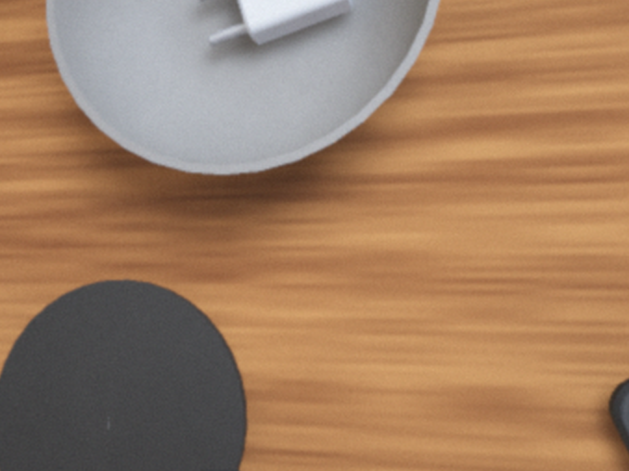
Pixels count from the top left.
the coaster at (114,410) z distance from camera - 9 in.
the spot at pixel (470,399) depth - 8 in.
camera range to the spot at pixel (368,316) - 8 in.
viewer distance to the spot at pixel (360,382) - 8 in.
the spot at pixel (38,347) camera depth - 9 in.
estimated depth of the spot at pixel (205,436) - 9 in.
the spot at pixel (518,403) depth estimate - 8 in.
